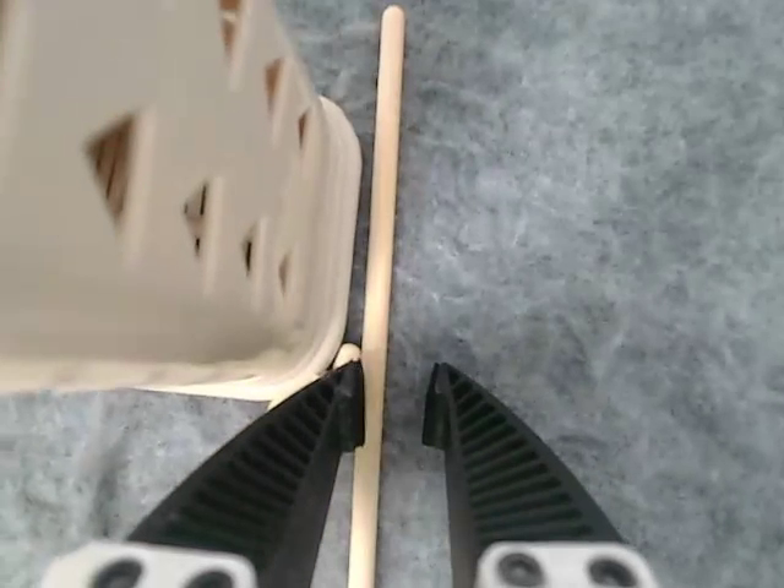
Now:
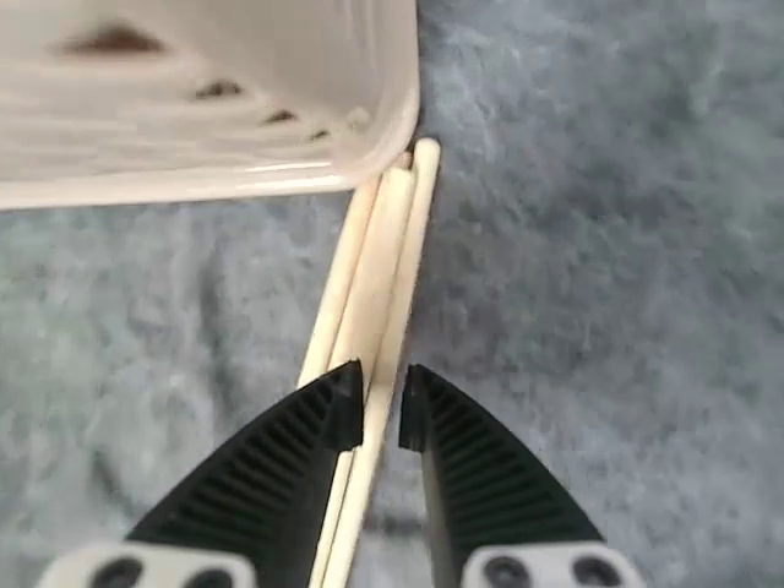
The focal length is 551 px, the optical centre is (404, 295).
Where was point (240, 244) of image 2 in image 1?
[150, 432]
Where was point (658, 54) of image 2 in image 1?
[565, 320]
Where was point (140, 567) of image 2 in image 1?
on the gripper
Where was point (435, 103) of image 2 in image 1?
[362, 329]
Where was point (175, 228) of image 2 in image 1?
[90, 406]
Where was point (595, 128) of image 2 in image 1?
[505, 376]
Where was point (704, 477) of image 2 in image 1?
out of view
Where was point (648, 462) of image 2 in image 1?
out of view
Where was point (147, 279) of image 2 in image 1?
[49, 453]
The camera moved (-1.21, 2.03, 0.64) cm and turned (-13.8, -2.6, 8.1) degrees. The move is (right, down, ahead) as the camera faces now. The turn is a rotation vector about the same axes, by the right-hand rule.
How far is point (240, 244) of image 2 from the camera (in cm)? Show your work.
Match in image 1: (150, 432)
Lens distortion: small
With the camera's turn undone = (150, 432) rotated by (13.8, 2.6, -8.1) degrees = (200, 326)
Parallax in y = 326 - 244 = 82 px
Pixels from centre = 326 - 295 = 31 px
Depth = (focal length * move down - pixels from centre * move ahead) / parallax = (551 * 2.03 - 31 * 0.64) / 82 = (1118.53 - 19.84) / 82 = 1098.69 / 82 = 13.4 cm
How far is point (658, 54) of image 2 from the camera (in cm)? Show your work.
Match in image 1: (565, 320)
Lens distortion: small
With the camera's turn undone = (565, 320) rotated by (13.8, 2.6, -8.1) degrees = (589, 160)
Parallax in y = 160 - 54 = 106 px
Pixels from centre = 160 - 295 = -135 px
Depth = (focal length * move down - pixels from centre * move ahead) / parallax = (551 * 2.03 - (-135) * 0.64) / 106 = (1118.53 - (-86.4)) / 106 = 1204.93 / 106 = 11.4 cm
